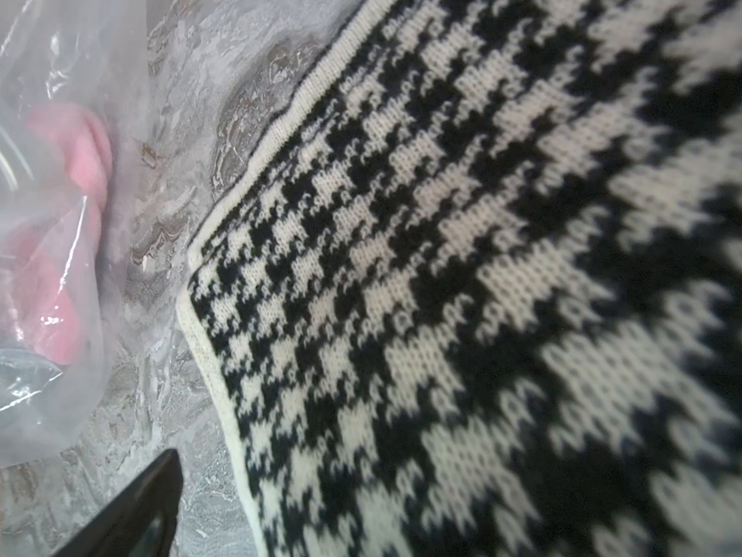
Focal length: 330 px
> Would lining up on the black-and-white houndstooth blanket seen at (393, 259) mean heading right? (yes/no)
yes
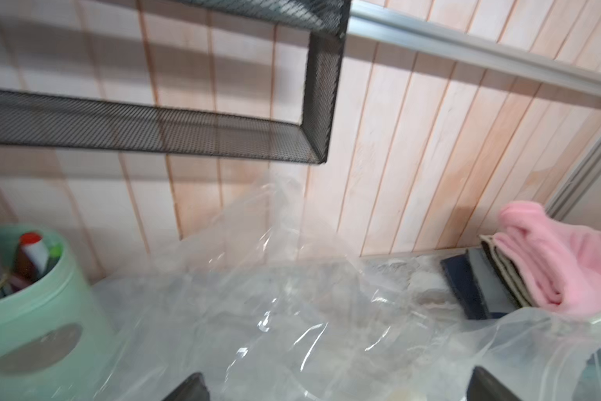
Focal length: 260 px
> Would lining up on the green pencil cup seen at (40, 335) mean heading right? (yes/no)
no
